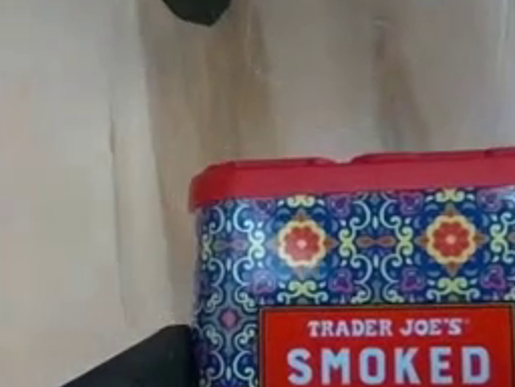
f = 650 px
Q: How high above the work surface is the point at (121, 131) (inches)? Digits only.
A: 0.0
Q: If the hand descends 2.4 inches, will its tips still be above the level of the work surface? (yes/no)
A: no
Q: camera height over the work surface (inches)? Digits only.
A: 5.4
